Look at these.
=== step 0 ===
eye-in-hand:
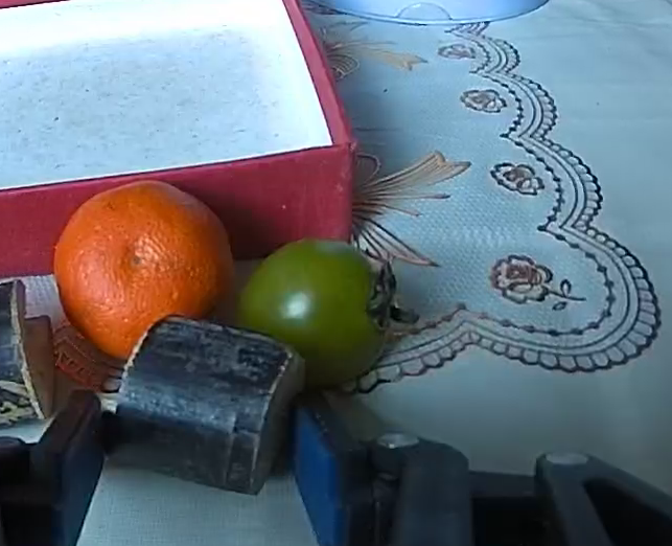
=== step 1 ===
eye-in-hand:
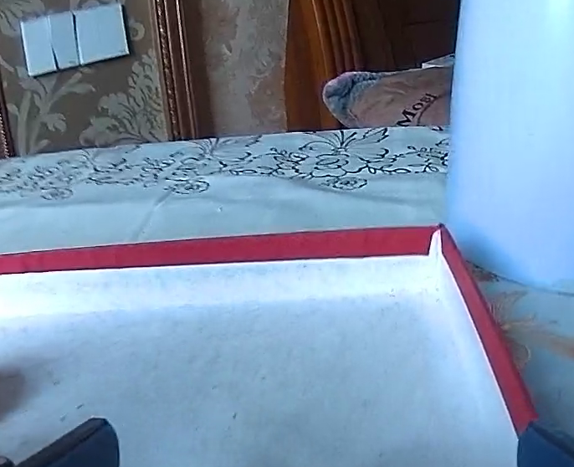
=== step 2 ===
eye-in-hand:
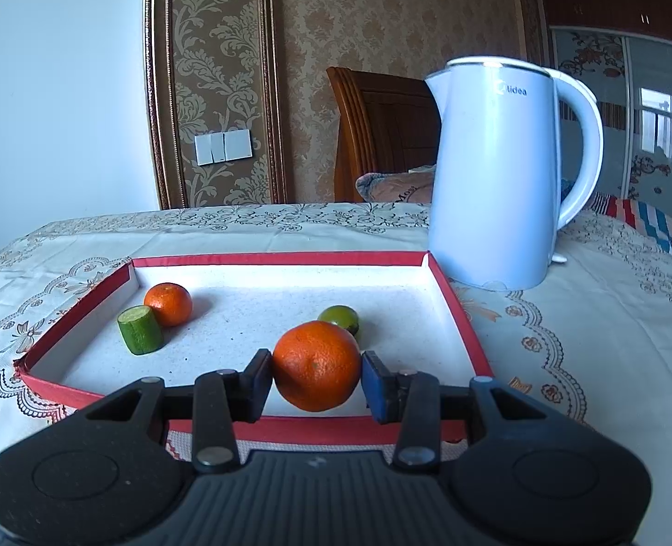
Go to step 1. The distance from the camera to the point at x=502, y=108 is 30 centimeters.
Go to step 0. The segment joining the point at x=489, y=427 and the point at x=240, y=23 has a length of 25 centimeters.
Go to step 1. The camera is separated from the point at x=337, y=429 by 22 centimeters.
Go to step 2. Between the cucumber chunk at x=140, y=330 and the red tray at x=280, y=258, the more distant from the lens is the red tray.
